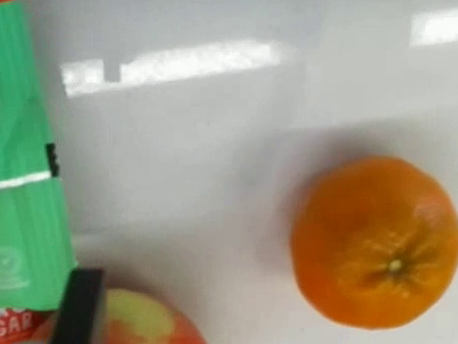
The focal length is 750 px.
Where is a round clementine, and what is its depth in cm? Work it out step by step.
Pixel: (377, 228)
Opposite edges: (337, 322), (414, 166)
Span in pixels = sqrt((414 - 337)^2 + (322 - 166)^2) = 174 px
Actual span ≈ 5.3 cm
Distance from the camera = focal length * actual span / span in pixels = 750 * 5.3 / 174 = 22.8 cm
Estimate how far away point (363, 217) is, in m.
0.220
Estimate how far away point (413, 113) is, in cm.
24.0
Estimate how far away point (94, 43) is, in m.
0.225
